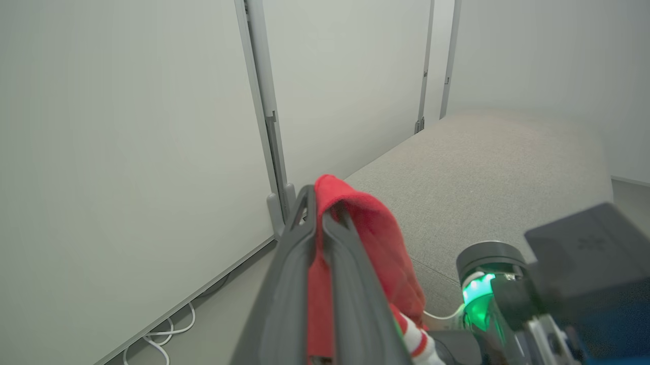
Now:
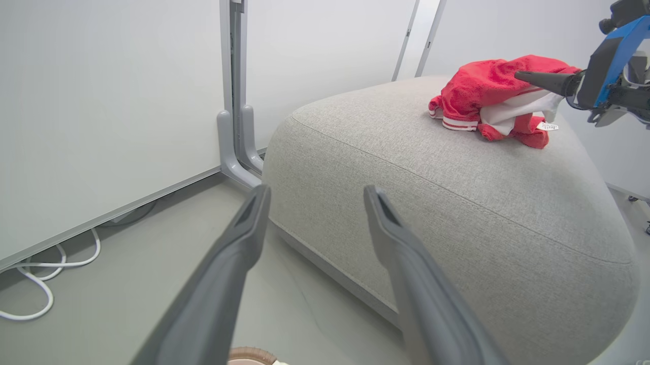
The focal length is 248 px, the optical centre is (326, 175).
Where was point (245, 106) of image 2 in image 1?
[287, 184]
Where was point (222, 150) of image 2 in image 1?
[273, 223]
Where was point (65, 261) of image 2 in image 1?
[173, 329]
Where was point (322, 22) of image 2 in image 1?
[340, 100]
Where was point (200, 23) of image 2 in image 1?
[246, 141]
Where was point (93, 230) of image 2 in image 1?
[189, 303]
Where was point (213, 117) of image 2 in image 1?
[263, 200]
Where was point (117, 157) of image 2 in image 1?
[201, 249]
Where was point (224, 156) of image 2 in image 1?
[275, 227]
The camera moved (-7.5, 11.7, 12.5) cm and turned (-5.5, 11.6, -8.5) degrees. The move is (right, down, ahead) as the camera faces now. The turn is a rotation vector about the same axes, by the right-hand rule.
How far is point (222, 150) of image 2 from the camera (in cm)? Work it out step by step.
In image 1: (273, 223)
Lens distortion: small
Corrected for the turn = (273, 223) rotated by (5.5, -11.6, 8.5) degrees = (213, 189)
Parallax in y = 189 - 150 = 39 px
Pixels from centre = 189 - 175 = 14 px
Depth = (focal length * move down - pixels from centre * move ahead) / parallax = (248 * 11.7 - 14 * 12.5) / 39 = (2901.6 - 175) / 39 = 2726.6 / 39 = 69.9 cm
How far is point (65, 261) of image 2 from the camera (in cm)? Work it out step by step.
In image 1: (173, 329)
Lens distortion: too large to triangulate
Depth by eye: about 48.5 cm
